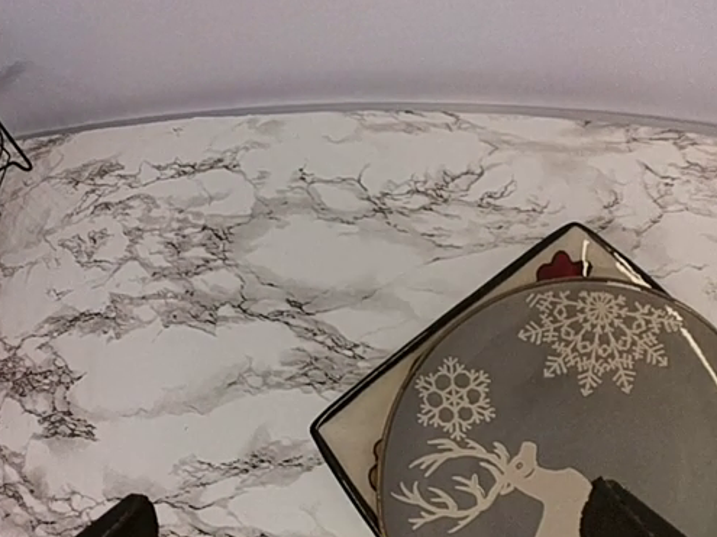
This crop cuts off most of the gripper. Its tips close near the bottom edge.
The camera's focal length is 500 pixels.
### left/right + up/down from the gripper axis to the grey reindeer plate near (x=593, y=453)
right: 4.6 in, down: 3.7 in

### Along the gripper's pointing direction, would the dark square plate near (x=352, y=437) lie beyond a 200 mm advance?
nope

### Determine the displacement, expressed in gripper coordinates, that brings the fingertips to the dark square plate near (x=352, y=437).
left: 0.2 in, down: 4.2 in, forward: 5.3 in

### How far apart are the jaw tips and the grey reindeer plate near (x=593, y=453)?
7.1 in

